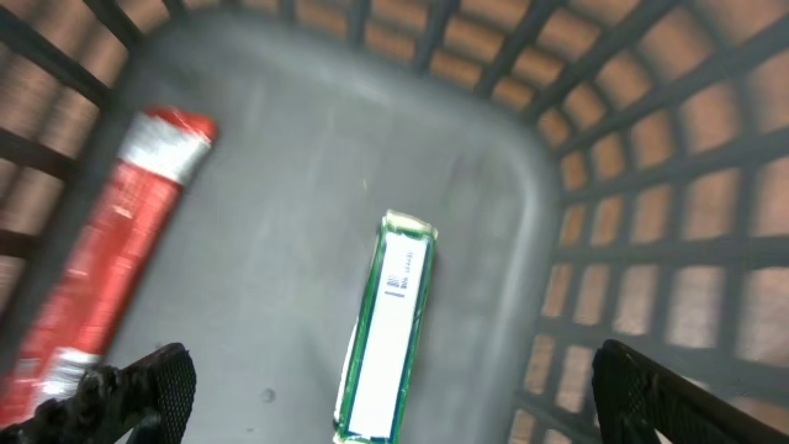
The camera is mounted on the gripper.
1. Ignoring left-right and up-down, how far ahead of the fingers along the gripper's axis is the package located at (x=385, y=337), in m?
About 0.076m along the axis.
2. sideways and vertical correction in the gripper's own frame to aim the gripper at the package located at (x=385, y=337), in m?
You'd move 0.004m left and 0.060m down.
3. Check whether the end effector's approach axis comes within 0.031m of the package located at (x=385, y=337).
no
